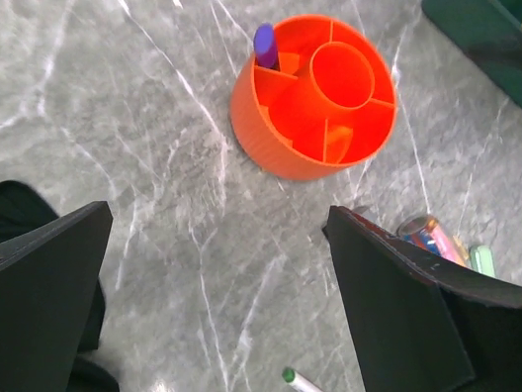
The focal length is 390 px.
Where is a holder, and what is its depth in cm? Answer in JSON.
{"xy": [264, 135], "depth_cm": 33.7}
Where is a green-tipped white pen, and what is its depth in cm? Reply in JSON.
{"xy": [304, 384], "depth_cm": 36.8}
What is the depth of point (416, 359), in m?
0.079
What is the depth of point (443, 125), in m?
0.512
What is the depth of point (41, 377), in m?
0.098
